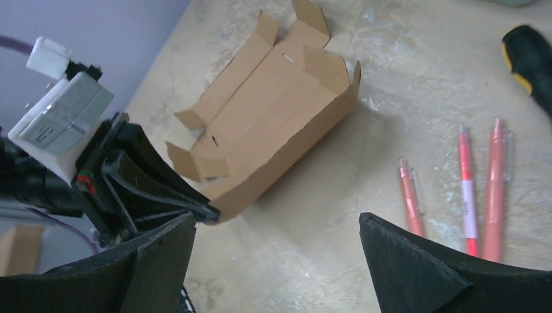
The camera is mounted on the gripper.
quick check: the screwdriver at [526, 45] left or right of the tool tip Right.
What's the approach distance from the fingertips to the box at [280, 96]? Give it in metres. 0.272 m.
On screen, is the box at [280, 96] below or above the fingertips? Above.
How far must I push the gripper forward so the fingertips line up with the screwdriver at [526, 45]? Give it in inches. 5.5 in.
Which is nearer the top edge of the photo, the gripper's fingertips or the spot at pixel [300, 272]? The gripper's fingertips.
